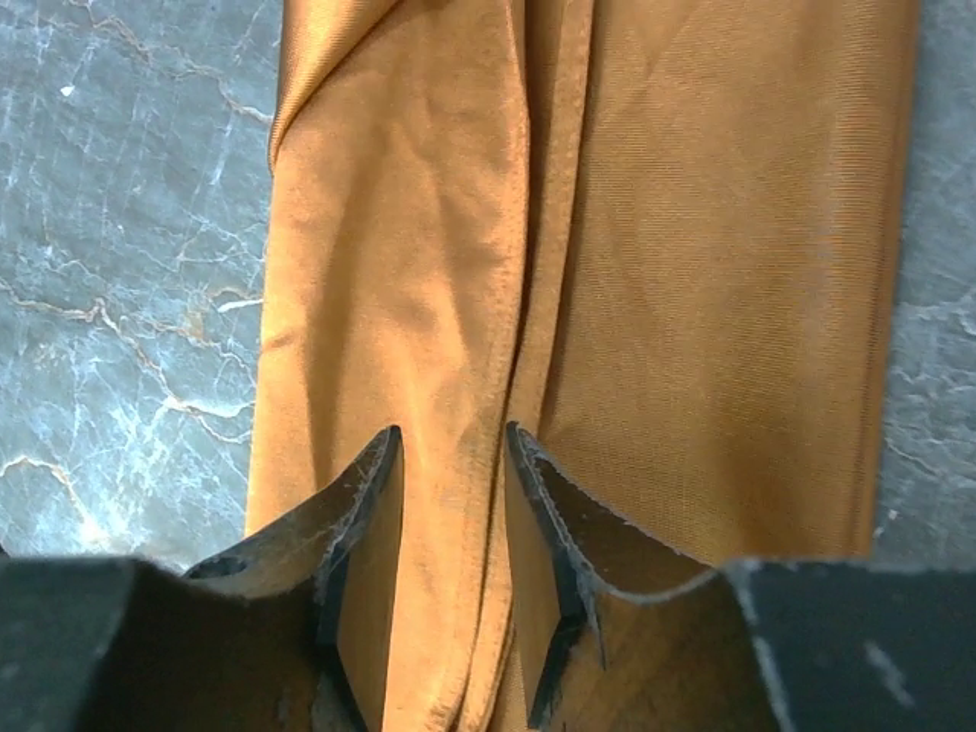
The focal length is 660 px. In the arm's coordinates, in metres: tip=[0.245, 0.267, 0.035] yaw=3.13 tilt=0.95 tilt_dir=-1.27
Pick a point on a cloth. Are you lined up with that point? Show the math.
Cloth: at (583, 247)
Where the gripper would land if lowered vertically: (484, 434)
Gap right in the picture ≈ 0.024 m
Gap up in the picture ≈ 0.045 m
Picture right, in the arm's axes = (cos(yaw), sin(yaw)) = (cos(3.13), sin(3.13)) = (-1.000, 0.012)
Picture up, in the arm's axes = (-sin(yaw), cos(yaw)) = (-0.012, -1.000)
Move = gap right × picture right + gap up × picture up = 0.024 × (-1.000, 0.012) + 0.045 × (-0.012, -1.000) = (-0.025, -0.045) m
Target = tip + move = (0.245, 0.267) + (-0.025, -0.045) = (0.220, 0.222) m
Distance to move = √((-0.025)² + (-0.045)²) = 0.051 m
Lined up (within 0.02 m)? 0.051 ≥ 0.02, so no
